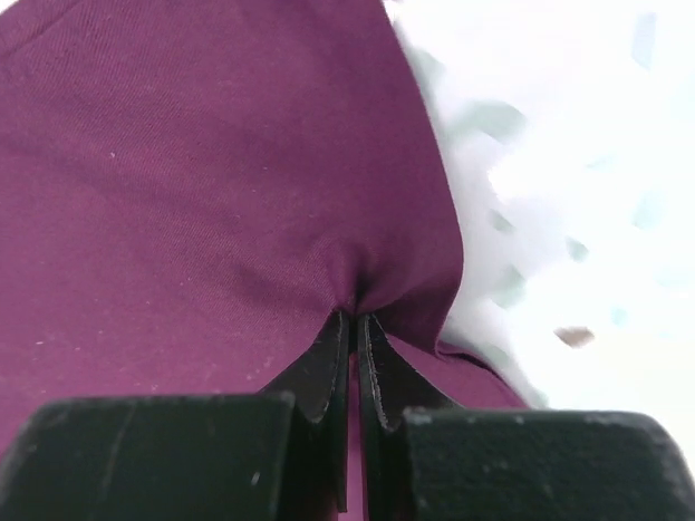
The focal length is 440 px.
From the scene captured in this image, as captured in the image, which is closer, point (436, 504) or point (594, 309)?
point (436, 504)

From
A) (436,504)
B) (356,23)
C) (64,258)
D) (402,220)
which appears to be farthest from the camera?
(64,258)

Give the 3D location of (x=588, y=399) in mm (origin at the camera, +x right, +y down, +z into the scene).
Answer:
(88, 51, 156)

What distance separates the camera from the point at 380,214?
12.7 centimetres

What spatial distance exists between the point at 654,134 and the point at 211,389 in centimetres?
17.2

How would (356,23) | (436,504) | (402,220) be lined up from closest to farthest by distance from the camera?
(436,504), (356,23), (402,220)

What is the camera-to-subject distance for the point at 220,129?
122 millimetres

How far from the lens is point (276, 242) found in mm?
138

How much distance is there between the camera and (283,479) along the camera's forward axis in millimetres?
34

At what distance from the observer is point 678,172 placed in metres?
0.112

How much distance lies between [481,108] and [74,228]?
0.131 meters

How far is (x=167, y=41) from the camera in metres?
0.112

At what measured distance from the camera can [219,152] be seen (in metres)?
0.126

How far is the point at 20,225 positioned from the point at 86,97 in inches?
2.19

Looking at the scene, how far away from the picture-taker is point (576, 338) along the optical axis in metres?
0.143

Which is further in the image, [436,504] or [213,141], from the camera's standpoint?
[213,141]

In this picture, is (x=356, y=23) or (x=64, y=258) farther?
(x=64, y=258)

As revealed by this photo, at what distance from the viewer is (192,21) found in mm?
109

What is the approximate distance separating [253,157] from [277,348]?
0.071m

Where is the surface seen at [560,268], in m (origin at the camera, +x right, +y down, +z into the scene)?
(0.064, 0.002, 0.131)

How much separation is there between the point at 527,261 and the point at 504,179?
2.8 cm

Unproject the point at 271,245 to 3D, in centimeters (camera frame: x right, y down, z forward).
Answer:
(-2.4, -0.4, 13.8)

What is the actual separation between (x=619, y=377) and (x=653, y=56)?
4.08 inches
